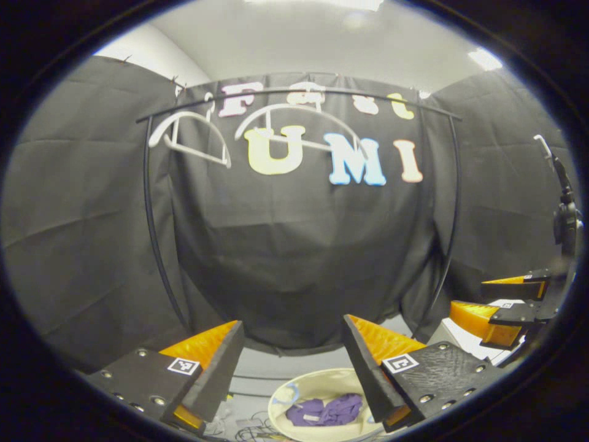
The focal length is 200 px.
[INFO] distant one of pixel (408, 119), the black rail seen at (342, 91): Pixel (408, 119).
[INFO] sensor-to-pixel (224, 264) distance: 34.8 inches.
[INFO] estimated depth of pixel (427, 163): 38.1 inches.
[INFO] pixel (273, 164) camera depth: 37.9 inches.
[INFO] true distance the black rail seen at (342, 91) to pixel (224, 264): 36.0 inches.
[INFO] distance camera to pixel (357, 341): 4.0 inches.
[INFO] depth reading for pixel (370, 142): 37.8 inches.
